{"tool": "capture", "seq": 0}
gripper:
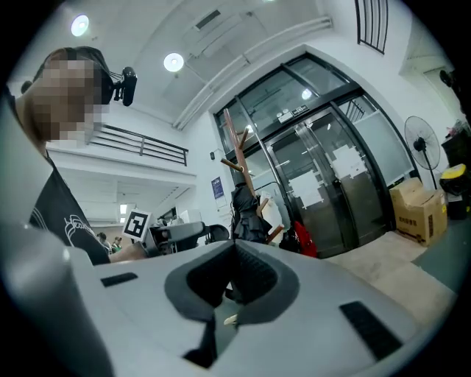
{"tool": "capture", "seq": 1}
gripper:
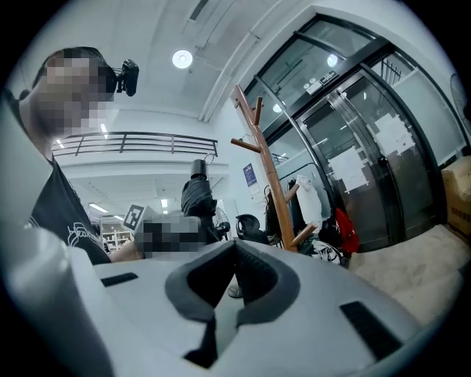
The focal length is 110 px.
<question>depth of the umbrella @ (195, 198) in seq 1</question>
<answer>Approx. 0.21 meters.</answer>
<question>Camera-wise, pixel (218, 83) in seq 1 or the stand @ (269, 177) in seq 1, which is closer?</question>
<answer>The stand @ (269, 177) in seq 1.</answer>
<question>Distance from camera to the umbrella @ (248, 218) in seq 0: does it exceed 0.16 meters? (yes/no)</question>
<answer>Yes.</answer>
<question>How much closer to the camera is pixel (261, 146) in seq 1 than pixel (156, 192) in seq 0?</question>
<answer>2.81 meters.</answer>
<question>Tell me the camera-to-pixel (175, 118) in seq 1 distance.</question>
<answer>Approx. 3.02 meters.</answer>
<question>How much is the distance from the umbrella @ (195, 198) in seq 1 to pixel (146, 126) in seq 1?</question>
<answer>Approx. 3.69 meters.</answer>
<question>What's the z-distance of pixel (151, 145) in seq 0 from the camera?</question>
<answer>Approx. 2.33 meters.</answer>
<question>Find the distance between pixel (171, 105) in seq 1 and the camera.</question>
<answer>Approx. 2.87 meters.</answer>
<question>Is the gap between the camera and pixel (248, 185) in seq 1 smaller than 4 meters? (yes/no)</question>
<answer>Yes.</answer>
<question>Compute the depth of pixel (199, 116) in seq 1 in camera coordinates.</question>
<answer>Approx. 3.34 meters.</answer>
